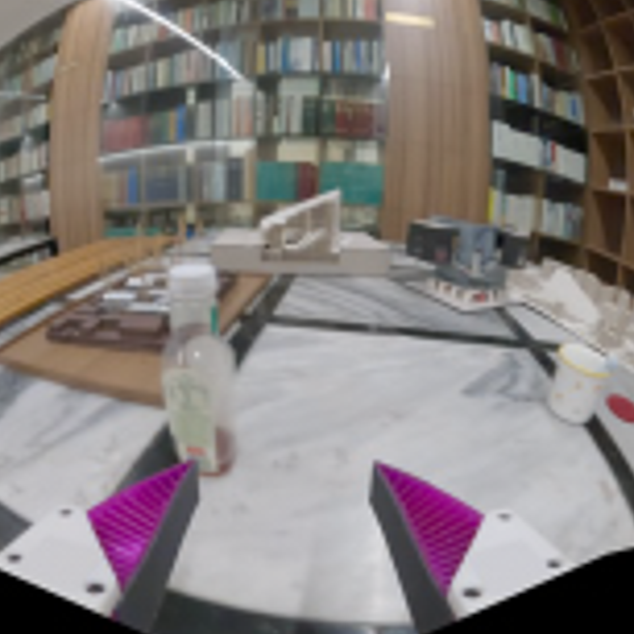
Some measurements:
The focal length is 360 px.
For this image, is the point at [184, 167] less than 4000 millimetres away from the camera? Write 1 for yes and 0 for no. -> 1
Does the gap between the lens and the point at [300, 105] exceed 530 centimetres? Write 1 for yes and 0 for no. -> 0
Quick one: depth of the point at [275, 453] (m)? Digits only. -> 0.374
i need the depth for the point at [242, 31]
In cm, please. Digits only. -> 200.0
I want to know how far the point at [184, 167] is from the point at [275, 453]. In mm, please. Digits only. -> 2583
